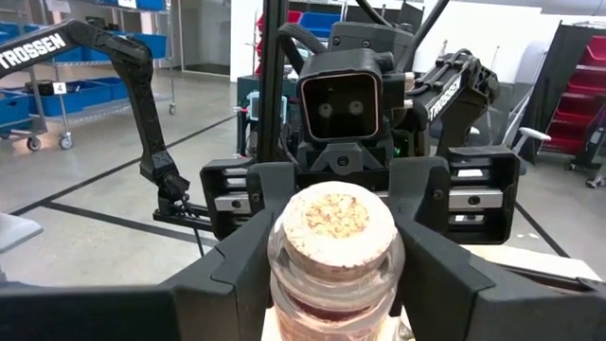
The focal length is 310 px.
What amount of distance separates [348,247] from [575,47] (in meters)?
4.550

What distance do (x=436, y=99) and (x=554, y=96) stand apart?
4.207 m

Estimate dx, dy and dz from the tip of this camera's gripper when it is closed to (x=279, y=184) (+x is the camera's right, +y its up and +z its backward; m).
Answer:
(-0.024, 0.012, -0.059)

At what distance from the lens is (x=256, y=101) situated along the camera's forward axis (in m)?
2.491

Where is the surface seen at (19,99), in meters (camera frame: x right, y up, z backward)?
(-2.499, 0.634, -2.673)

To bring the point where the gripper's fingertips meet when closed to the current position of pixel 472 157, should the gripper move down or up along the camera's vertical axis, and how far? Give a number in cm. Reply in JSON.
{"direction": "up", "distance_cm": 2.6}

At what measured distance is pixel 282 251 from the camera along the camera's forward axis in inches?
3.25

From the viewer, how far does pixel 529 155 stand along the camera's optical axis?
3899 millimetres

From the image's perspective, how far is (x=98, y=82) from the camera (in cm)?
352.4

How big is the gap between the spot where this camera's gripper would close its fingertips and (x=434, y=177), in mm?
70

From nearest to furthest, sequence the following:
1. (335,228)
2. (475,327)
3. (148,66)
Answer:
(475,327)
(335,228)
(148,66)

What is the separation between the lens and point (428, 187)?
152mm

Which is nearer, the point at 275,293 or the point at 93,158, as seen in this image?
the point at 275,293

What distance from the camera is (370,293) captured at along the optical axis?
0.080 metres

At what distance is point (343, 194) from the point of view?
0.087 metres

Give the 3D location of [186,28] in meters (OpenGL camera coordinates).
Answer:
(-2.189, 2.654, -5.657)

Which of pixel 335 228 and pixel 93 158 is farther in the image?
pixel 93 158

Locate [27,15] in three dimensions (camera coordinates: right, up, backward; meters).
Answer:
(-2.509, 1.422, -2.774)

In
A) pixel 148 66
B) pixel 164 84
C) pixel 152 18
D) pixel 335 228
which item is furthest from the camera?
pixel 164 84

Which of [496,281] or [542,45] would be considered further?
[542,45]

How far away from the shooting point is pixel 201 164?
2.935 m

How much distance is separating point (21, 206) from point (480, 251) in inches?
104.44

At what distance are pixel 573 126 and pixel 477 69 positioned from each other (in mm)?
4430

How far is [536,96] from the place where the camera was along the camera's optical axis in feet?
11.737

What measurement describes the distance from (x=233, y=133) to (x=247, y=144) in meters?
1.239

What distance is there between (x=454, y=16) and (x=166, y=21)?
4.092 meters

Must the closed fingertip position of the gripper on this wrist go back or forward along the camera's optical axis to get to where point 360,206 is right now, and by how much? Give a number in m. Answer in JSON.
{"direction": "back", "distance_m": 0.025}
